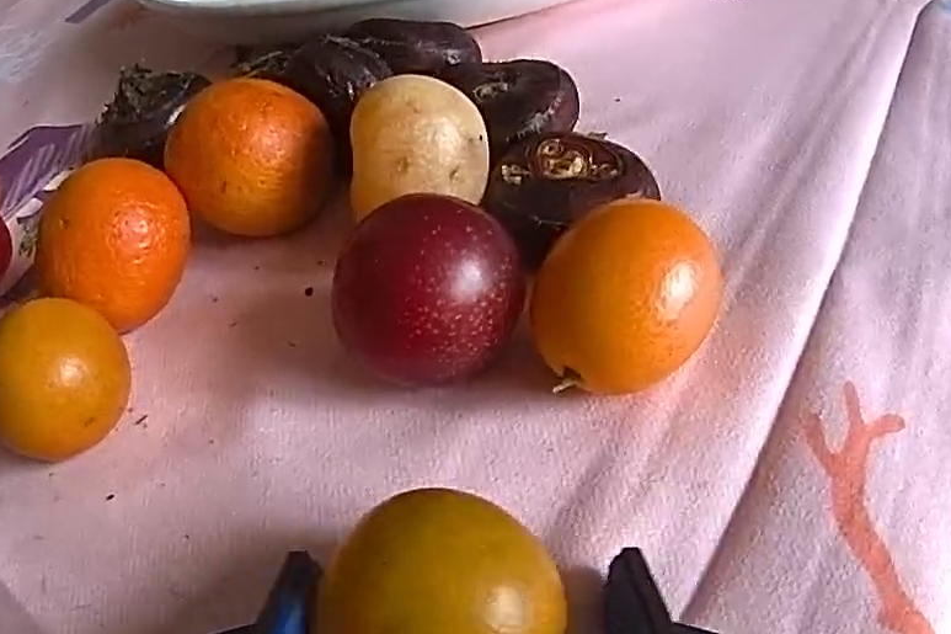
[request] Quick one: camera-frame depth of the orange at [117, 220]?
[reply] Approx. 162 millimeters.
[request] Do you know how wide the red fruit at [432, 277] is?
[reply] Approx. 37 millimeters.
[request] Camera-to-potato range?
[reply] Approx. 163 millimeters.
